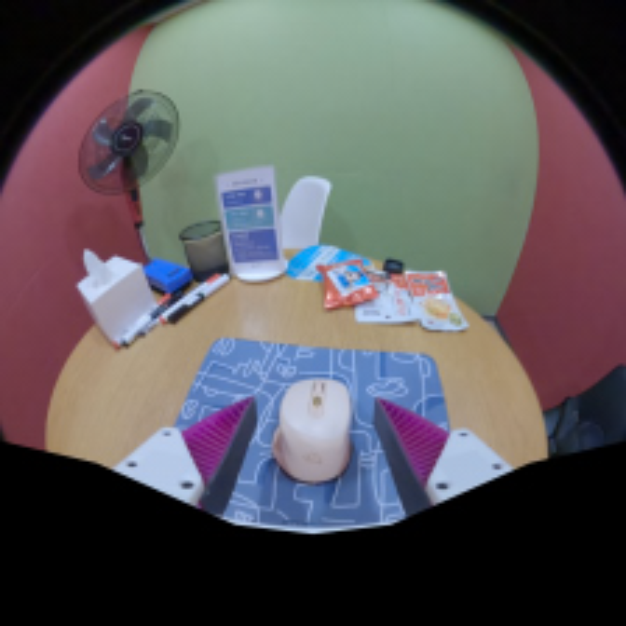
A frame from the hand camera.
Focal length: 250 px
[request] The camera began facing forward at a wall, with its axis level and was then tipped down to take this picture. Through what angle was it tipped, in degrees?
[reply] 41°.
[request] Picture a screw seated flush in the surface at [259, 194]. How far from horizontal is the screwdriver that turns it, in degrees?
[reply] 8°.
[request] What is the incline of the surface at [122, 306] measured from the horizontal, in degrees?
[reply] 89°.
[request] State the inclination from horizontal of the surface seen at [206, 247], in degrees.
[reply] 82°.
